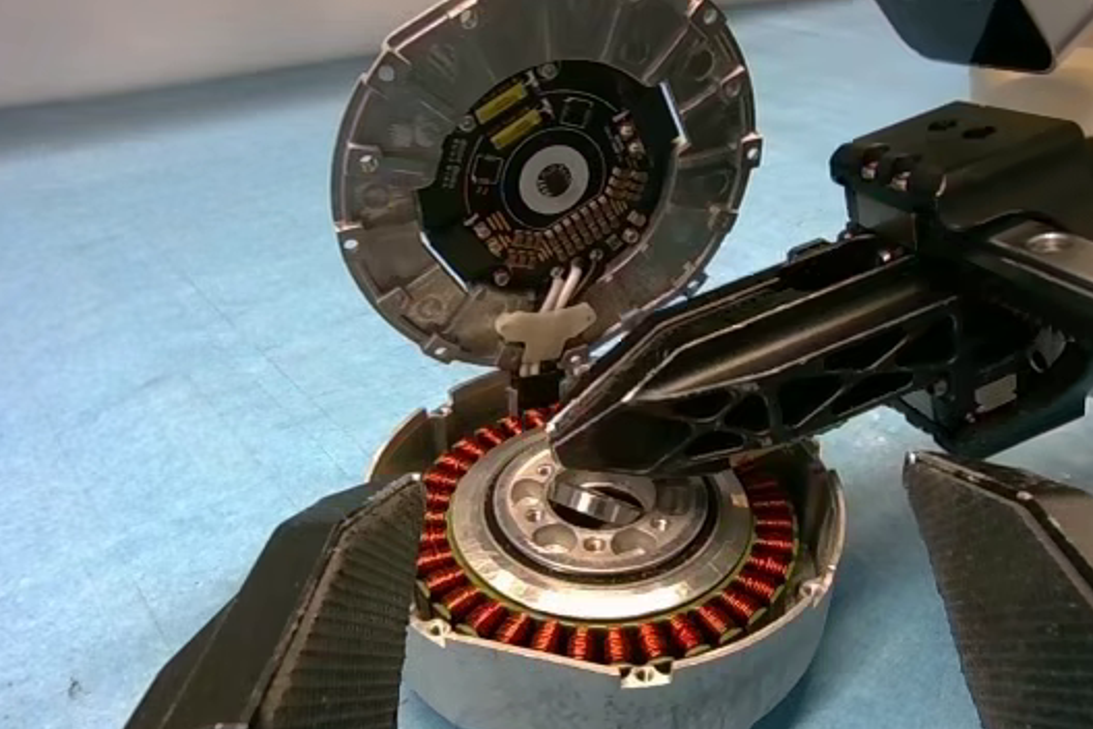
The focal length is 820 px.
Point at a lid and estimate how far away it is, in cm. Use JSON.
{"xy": [549, 148], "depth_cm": 16.0}
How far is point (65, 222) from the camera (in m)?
0.336
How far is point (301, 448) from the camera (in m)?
0.217
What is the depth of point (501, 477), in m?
0.162
